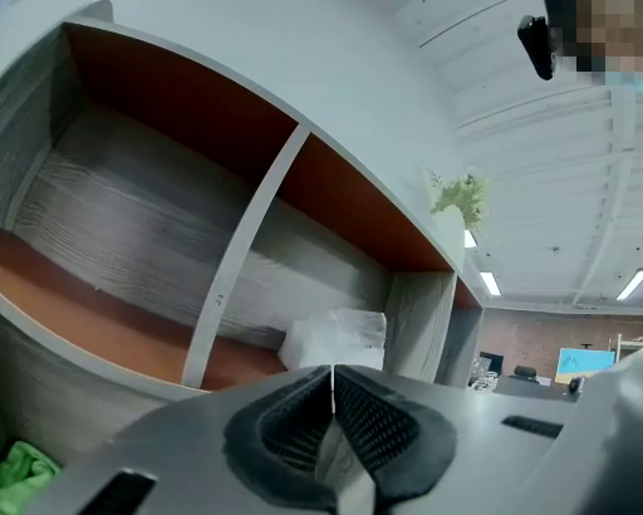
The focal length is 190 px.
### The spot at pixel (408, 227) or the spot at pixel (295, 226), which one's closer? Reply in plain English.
Looking at the spot at pixel (295, 226) and the spot at pixel (408, 227), what sits nearer the lens is the spot at pixel (408, 227).

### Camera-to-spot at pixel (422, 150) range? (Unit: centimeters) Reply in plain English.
From where the picture was taken, the spot at pixel (422, 150) is about 50.1 centimeters away.

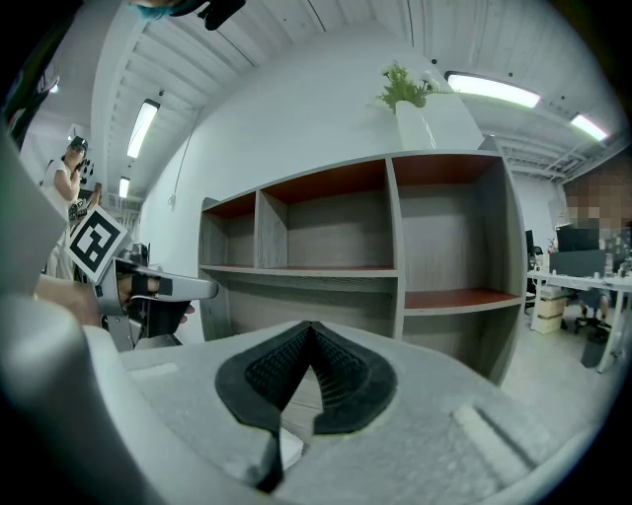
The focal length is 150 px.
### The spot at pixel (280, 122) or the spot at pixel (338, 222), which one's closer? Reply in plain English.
Looking at the spot at pixel (338, 222) and the spot at pixel (280, 122), what sits nearer the lens is the spot at pixel (338, 222).

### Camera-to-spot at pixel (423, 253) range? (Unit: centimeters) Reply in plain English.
From where the picture was taken, the spot at pixel (423, 253) is about 30.7 centimeters away.

